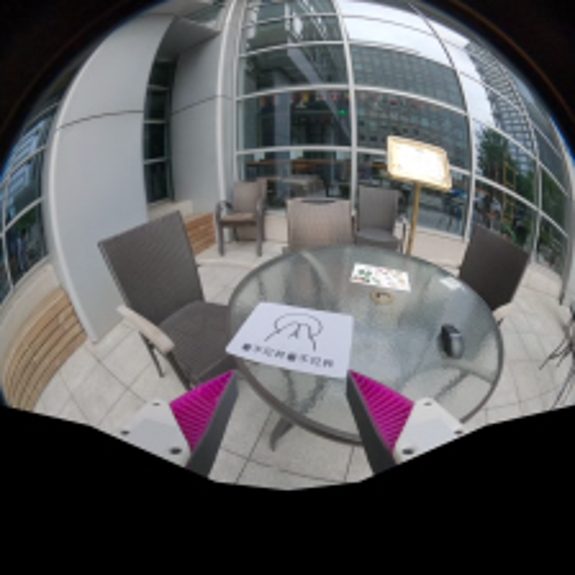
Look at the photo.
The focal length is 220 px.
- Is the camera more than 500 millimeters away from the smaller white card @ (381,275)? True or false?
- true
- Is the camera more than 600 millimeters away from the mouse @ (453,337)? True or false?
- false
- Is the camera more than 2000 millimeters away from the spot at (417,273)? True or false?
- false
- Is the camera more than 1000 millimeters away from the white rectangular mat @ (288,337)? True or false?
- false
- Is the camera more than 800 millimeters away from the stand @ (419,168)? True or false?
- true
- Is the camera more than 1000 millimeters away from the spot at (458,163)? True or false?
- true
